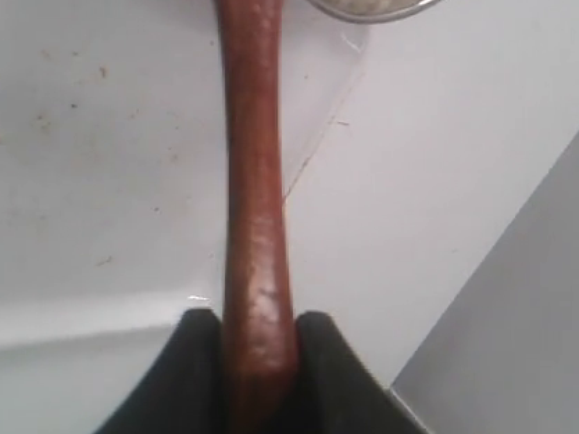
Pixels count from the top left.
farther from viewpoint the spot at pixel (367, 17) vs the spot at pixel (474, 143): The spot at pixel (474, 143)
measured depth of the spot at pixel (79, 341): 327 mm
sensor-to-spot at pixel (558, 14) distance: 444 mm
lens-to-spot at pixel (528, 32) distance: 432 mm
